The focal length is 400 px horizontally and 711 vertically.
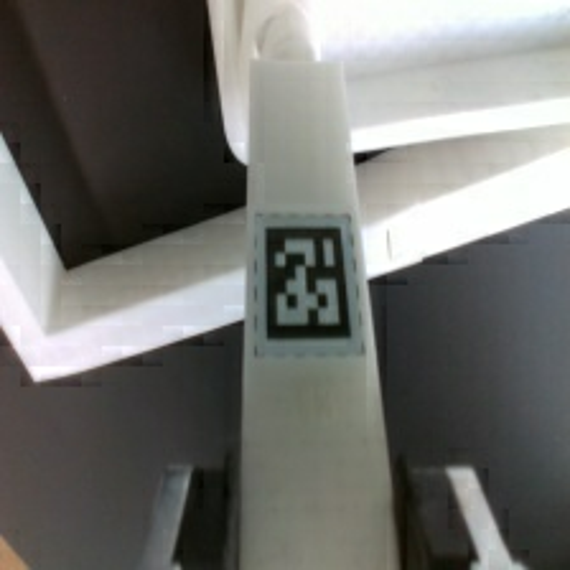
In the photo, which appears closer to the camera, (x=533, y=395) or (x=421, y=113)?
(x=421, y=113)

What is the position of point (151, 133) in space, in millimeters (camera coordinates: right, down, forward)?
(-70, -42, 206)

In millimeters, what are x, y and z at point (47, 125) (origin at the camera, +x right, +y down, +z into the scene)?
(-122, -44, 203)

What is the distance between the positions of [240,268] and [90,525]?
0.248m

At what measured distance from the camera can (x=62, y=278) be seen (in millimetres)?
238

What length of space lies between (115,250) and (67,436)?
4.89 inches

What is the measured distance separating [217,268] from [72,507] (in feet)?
0.758

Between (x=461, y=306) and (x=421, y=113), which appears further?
(x=461, y=306)

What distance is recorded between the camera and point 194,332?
222 mm

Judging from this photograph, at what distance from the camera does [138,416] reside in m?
0.299

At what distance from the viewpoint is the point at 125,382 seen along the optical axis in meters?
0.283

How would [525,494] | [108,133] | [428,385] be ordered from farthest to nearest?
[525,494]
[428,385]
[108,133]

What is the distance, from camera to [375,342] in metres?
0.271

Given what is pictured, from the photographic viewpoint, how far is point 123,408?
29.4 cm

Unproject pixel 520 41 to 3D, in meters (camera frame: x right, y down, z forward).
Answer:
(0.107, -0.062, 0.187)

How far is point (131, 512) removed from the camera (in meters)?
0.351

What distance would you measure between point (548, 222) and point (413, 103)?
0.103m

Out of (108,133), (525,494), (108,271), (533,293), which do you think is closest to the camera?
(108,133)

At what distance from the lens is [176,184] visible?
0.716ft

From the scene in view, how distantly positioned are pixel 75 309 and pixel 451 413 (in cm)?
25.9

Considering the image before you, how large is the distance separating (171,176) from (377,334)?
0.143 metres

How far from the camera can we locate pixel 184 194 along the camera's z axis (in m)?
0.221
